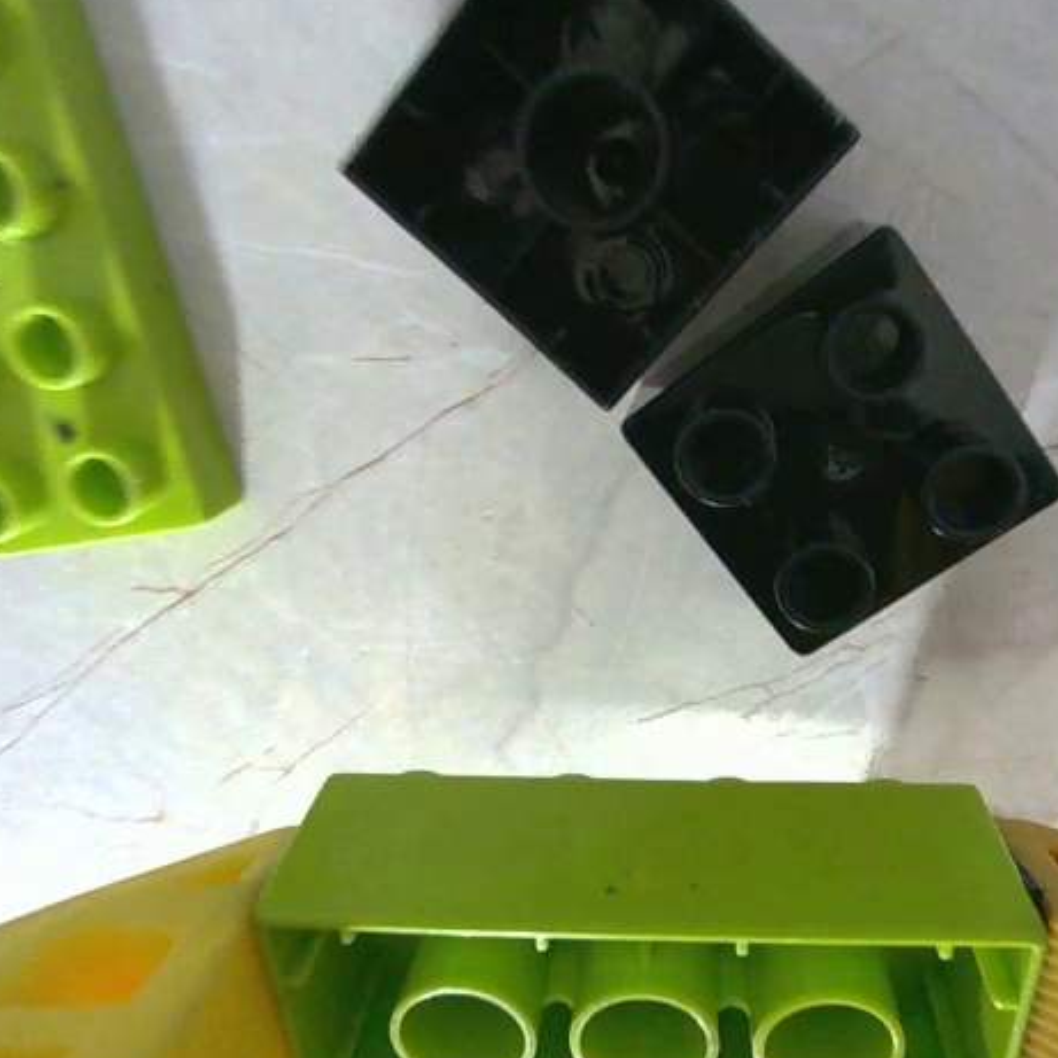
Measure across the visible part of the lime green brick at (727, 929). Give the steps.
True size ≈ 6.3 cm
Edges: (260, 929), (1043, 929)
Apparent size = 1043 − 260 = 783 px
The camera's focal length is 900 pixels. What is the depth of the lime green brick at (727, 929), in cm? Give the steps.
Depth = focal length × true size / apparent size = 900 × 6.3 / 783 = 7.2 cm
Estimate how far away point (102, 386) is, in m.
0.101
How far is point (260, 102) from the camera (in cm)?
9.9
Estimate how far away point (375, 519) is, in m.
0.115
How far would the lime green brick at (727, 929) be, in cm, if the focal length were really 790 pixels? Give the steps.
Depth = focal length × true size / apparent size = 790 × 6.3 / 783 = 6.4 cm
